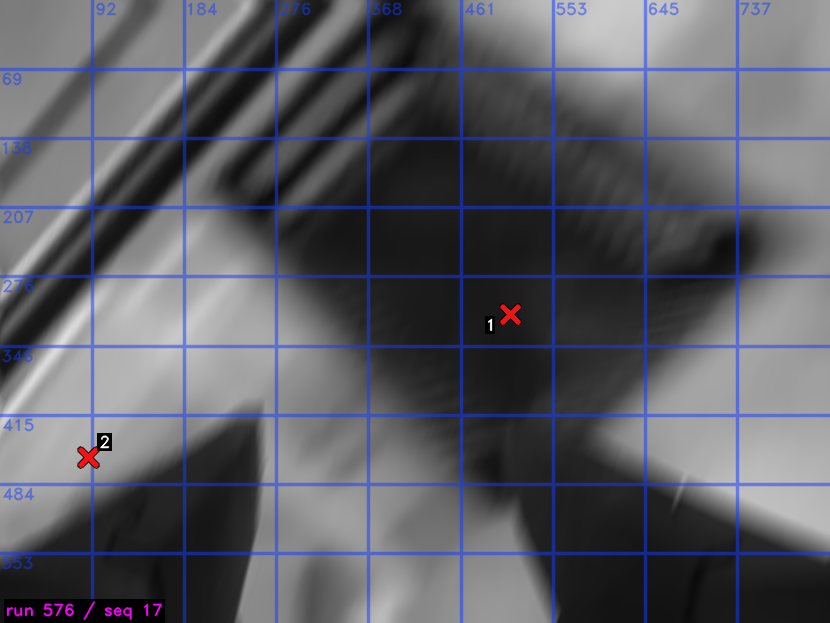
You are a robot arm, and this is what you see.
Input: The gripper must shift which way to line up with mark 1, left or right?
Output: Right
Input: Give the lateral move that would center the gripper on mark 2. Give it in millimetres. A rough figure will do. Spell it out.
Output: Left one hundred twenty millimetres
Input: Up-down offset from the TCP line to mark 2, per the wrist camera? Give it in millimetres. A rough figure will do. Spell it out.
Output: Down eighty-eight millimetres
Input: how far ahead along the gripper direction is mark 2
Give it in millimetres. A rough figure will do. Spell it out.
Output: One hundred thirty-six millimetres
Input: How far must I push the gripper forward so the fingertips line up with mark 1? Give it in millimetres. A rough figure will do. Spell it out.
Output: One hundred twenty-three millimetres
